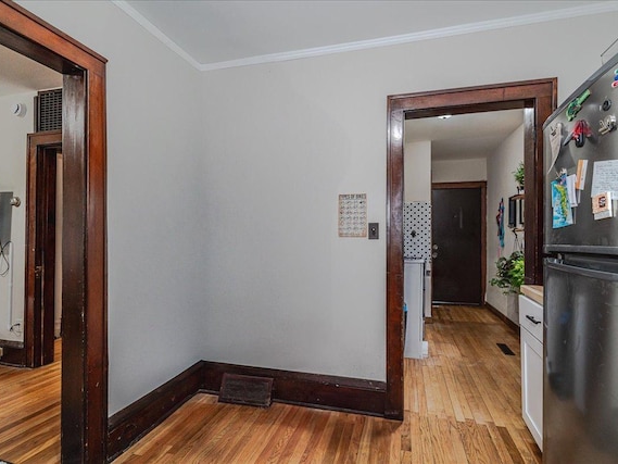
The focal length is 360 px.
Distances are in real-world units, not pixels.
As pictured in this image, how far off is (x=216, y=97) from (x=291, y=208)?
3.46ft

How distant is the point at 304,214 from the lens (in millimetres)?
2562

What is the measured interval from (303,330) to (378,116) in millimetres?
1572

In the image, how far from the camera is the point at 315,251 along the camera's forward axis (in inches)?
100

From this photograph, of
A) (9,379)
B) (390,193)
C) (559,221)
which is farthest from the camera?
(9,379)

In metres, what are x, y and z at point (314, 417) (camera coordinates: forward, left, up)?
(2.35, -0.03, -1.22)

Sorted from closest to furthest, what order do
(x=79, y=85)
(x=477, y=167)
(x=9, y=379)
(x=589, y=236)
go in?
1. (x=589, y=236)
2. (x=79, y=85)
3. (x=9, y=379)
4. (x=477, y=167)

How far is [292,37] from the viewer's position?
2.35 m

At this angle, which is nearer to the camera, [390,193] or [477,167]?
[390,193]

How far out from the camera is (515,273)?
357 cm

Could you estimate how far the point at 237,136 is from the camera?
2695 mm

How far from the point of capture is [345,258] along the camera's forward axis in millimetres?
2476

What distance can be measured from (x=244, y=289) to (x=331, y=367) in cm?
84

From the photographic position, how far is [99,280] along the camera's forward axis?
1.83m

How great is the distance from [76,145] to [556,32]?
2.74 meters

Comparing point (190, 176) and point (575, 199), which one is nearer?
point (575, 199)

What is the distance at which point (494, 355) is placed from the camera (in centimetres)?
358

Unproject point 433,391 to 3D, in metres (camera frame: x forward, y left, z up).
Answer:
(2.75, -0.95, -1.22)

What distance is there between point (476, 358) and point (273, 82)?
313cm

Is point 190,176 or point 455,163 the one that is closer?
point 190,176

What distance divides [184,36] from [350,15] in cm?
108

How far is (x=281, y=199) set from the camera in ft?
8.55

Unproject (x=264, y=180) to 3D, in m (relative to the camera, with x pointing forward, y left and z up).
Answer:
(2.64, 0.33, 0.38)
